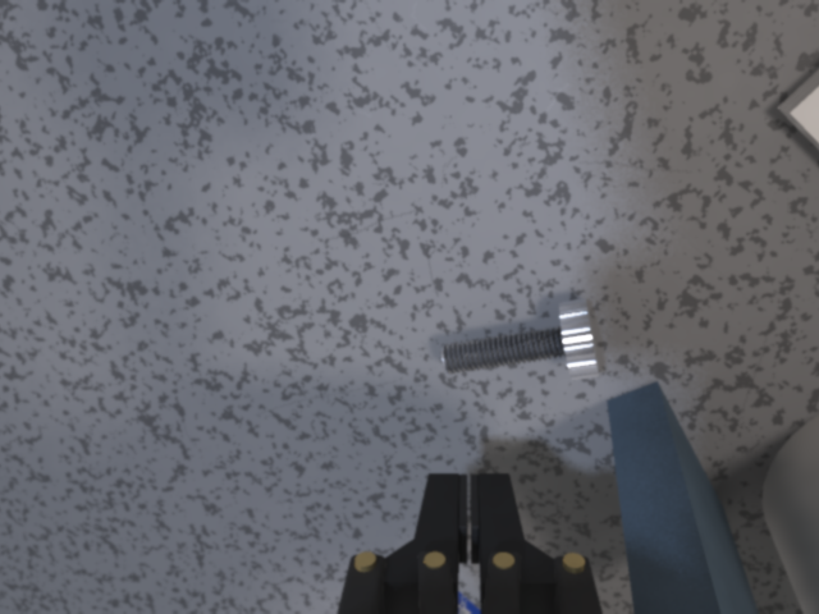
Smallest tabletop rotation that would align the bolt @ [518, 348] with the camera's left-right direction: 16°
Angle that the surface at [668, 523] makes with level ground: 90°
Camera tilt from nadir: 27°
